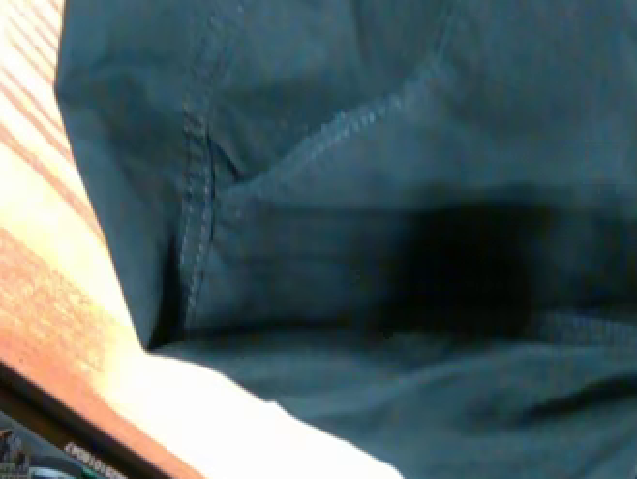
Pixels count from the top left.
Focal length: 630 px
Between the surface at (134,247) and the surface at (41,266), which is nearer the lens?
The surface at (134,247) sits closer.
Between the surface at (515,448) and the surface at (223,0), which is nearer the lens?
The surface at (223,0) sits closer.
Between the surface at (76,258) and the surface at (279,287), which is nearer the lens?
The surface at (279,287) sits closer.
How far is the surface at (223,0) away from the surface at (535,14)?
Estimated: 90 millimeters.
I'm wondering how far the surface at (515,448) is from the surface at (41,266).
237 millimeters or so.
